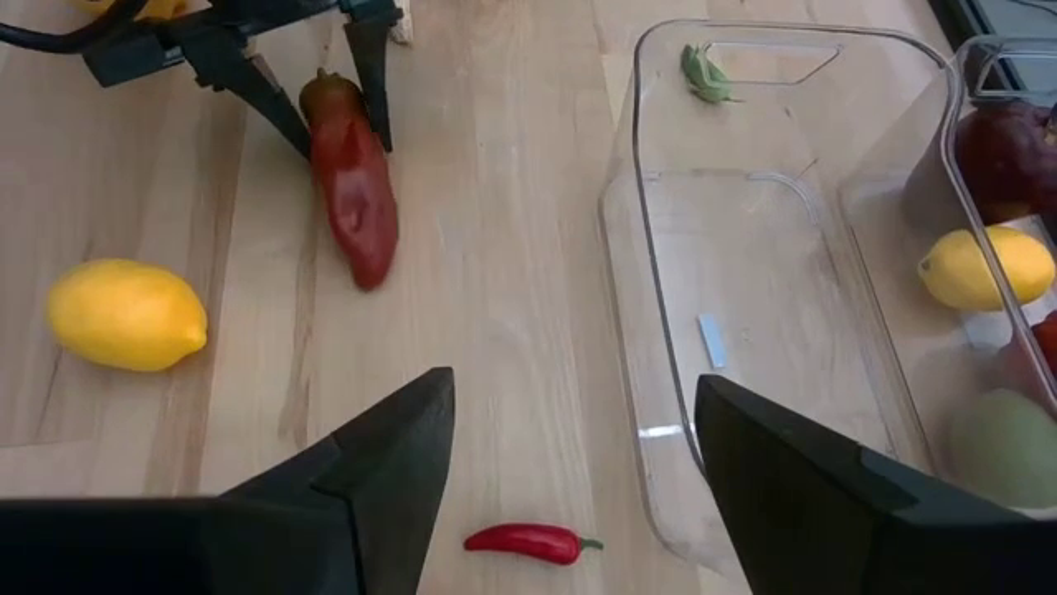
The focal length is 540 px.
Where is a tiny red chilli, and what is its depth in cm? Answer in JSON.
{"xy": [526, 541], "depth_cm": 24.8}
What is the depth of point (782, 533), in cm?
7.7
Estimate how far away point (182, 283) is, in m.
0.254
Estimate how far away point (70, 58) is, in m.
0.328
